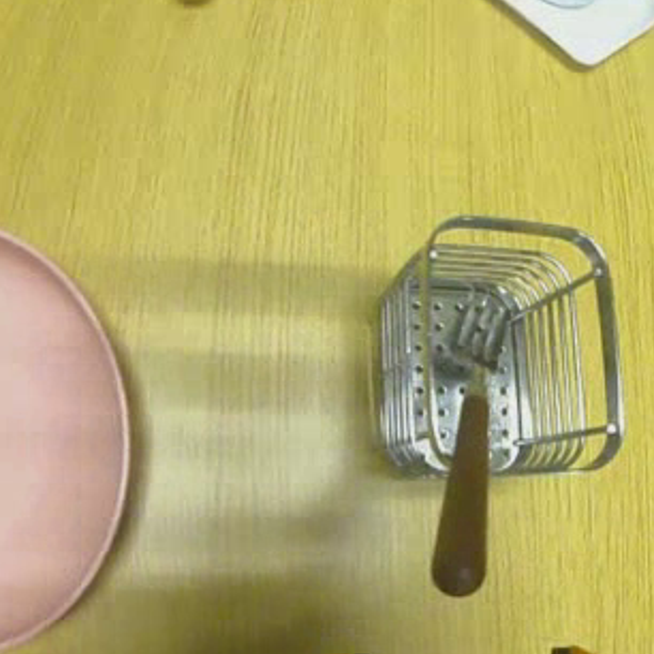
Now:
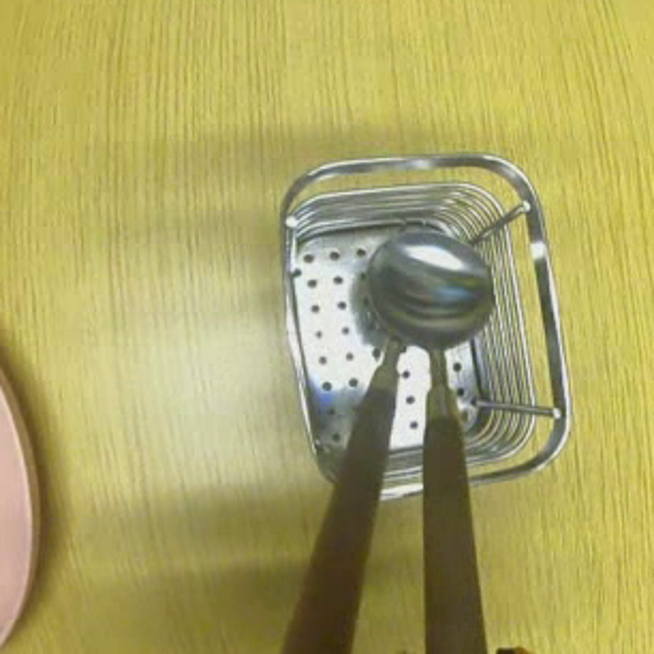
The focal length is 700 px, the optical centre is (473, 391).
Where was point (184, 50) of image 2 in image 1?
[302, 116]
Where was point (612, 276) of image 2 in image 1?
[628, 357]
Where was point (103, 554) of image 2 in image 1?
[165, 549]
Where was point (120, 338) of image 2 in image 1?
[218, 352]
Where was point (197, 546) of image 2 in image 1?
[257, 549]
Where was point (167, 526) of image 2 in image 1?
[232, 529]
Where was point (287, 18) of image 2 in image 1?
[389, 105]
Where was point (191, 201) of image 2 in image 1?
[296, 246]
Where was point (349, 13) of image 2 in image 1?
[439, 111]
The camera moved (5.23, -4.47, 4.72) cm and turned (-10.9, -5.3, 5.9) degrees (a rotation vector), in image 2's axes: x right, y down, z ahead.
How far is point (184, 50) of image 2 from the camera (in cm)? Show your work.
In image 1: (302, 116)
Lens distortion: too large to triangulate
Depth by eye: about 27.5 cm
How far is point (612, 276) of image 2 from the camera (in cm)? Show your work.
In image 1: (628, 357)
Lens distortion: too large to triangulate
Depth by eye: about 33.0 cm
